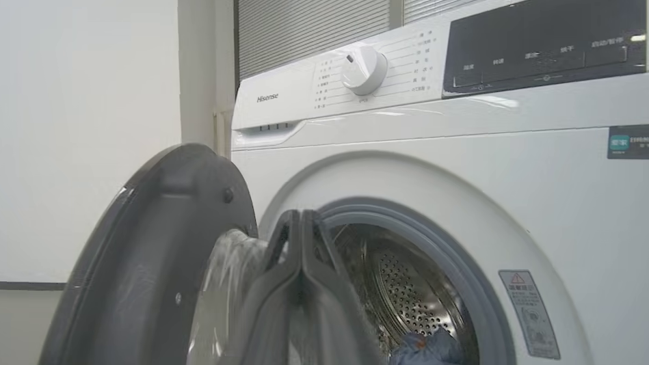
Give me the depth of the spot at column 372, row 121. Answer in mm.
398 mm.
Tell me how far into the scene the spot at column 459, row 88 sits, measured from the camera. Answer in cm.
33.9 cm.
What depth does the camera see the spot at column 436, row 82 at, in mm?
353 mm.
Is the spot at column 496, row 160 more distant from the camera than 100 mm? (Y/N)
Y.
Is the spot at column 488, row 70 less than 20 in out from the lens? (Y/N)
Y.
